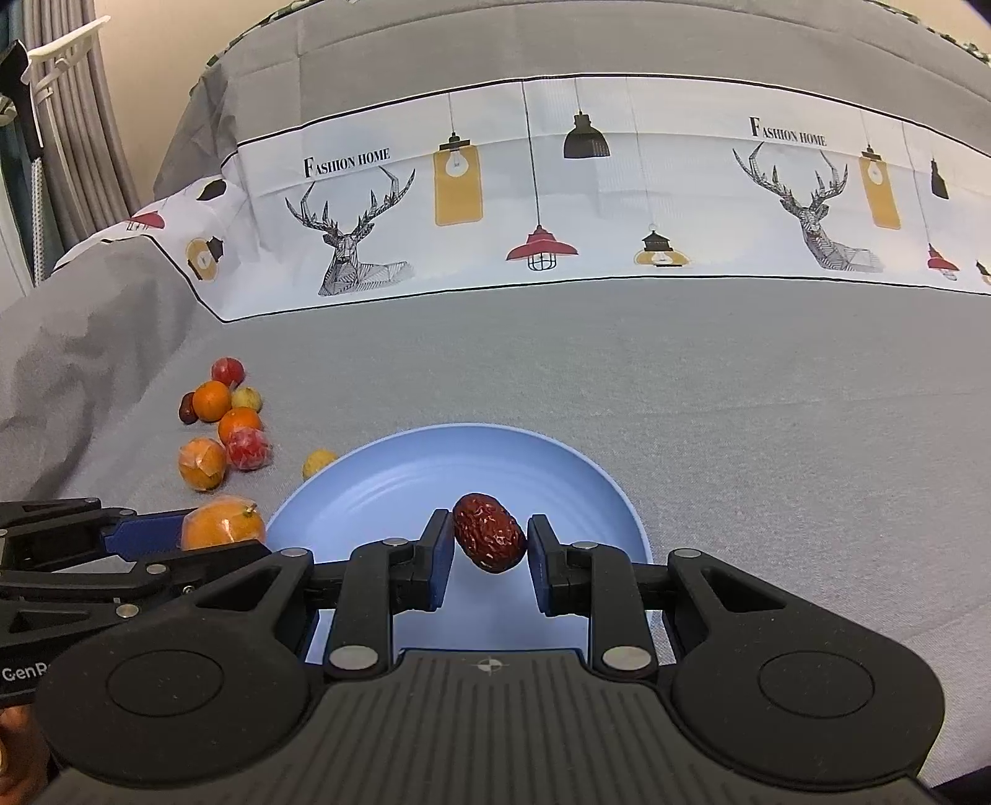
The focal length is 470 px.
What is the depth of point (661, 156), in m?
0.489
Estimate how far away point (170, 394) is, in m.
0.413
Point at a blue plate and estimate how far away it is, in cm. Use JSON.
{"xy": [387, 487], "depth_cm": 26.7}
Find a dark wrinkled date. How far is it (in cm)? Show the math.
Location: (490, 537)
Opposite edges: (465, 552), (509, 513)
Apparent size = √((509 − 465)² + (552 − 513)²) = 59 px
Actual size ≈ 1.9 cm
Distance from the camera = focal length × actual size ÷ apparent size = 470 × 1.9 ÷ 59 = 15.1 cm
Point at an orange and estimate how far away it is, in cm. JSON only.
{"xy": [211, 400], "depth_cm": 35.6}
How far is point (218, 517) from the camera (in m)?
0.158
